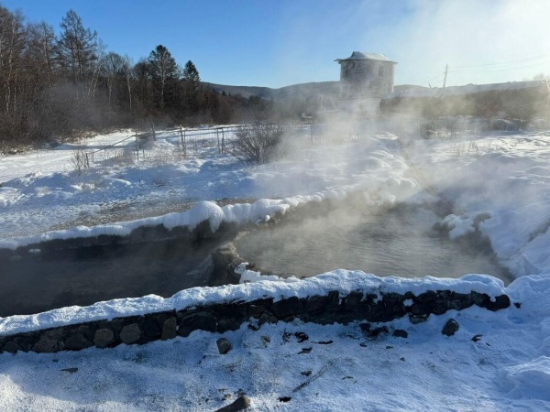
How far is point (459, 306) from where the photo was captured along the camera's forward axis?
9.91 ft

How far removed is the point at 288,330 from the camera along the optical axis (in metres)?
2.94

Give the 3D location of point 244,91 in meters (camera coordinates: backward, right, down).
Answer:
(-61.25, -4.95, -18.56)

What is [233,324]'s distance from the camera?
9.60 feet

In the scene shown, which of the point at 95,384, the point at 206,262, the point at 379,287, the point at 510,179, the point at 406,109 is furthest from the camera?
the point at 406,109

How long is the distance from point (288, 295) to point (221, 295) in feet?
1.73

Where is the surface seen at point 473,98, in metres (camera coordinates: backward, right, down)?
(-22.62, 11.83, -6.42)

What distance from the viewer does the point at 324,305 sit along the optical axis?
120 inches

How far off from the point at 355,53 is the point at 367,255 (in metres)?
25.8

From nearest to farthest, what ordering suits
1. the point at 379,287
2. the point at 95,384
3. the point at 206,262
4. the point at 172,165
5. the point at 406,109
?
the point at 95,384 < the point at 379,287 < the point at 206,262 < the point at 172,165 < the point at 406,109

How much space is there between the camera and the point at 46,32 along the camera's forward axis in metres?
26.2

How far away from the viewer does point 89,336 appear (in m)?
2.76

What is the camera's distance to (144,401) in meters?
2.29

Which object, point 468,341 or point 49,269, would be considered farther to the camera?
point 49,269

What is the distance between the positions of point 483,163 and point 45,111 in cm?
1867

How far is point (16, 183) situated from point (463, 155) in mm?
12311

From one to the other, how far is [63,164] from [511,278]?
483 inches

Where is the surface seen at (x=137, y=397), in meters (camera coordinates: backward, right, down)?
(-2.32, -0.84, 1.17)

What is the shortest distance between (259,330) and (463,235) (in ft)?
15.0

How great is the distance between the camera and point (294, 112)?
29250 mm

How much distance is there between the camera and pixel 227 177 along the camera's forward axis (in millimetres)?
10109

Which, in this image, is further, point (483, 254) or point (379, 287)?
point (483, 254)

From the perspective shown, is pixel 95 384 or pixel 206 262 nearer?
pixel 95 384
